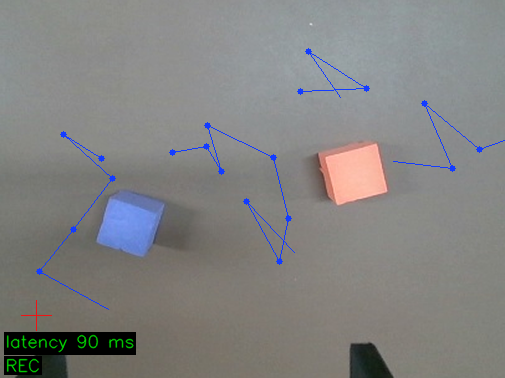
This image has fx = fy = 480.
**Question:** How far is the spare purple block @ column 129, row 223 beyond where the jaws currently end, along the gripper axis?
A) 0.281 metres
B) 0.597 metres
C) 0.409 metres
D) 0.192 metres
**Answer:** C

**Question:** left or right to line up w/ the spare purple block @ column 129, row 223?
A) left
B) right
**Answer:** A

